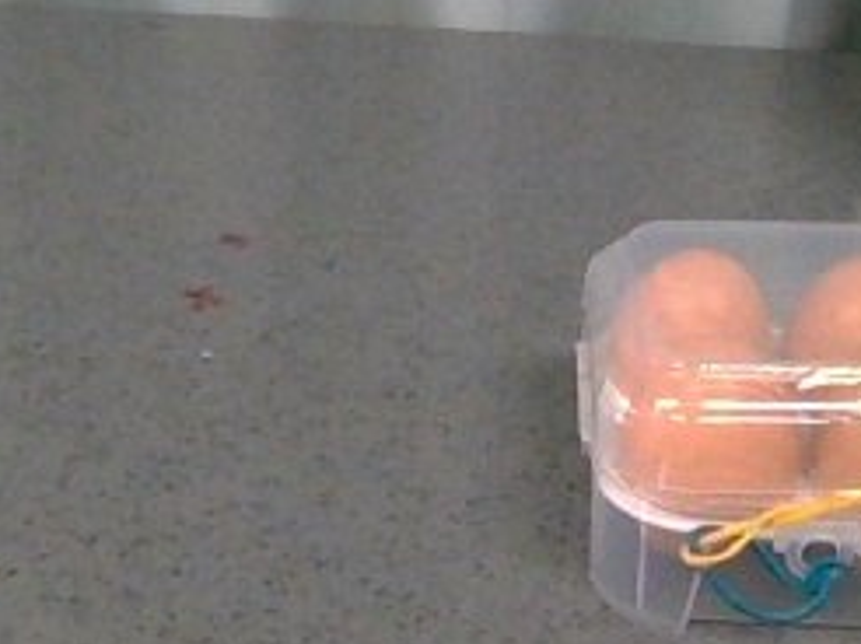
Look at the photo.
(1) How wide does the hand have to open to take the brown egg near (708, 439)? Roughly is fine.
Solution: roughly 0.04 m
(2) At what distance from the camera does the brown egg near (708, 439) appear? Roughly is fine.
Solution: Looks like 0.31 m.
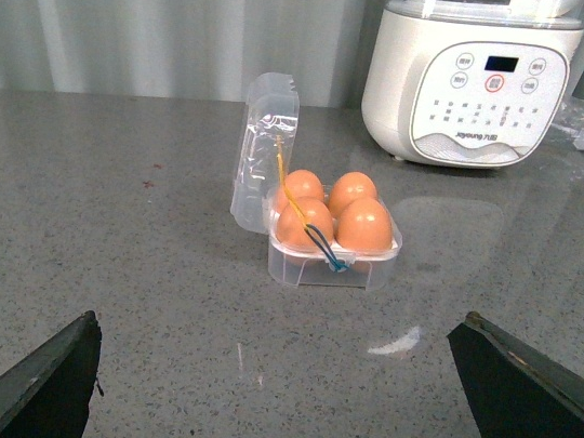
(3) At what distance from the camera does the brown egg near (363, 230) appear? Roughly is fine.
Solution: Looks like 0.31 m.
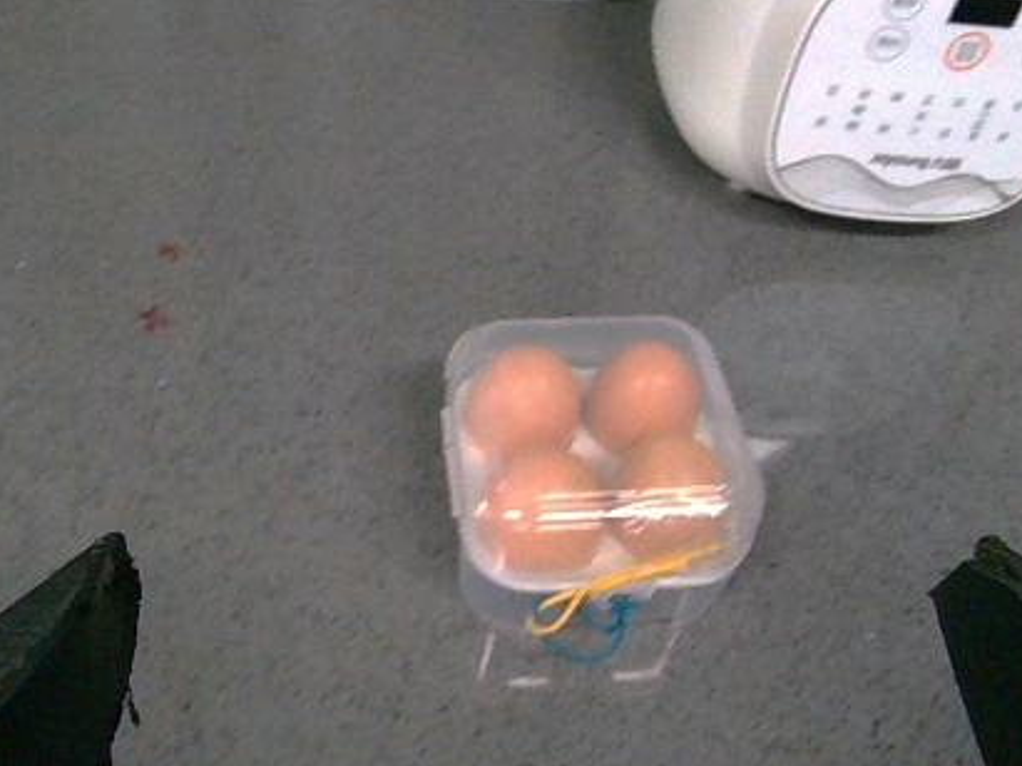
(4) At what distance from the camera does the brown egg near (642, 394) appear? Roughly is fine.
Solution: Looks like 0.35 m.
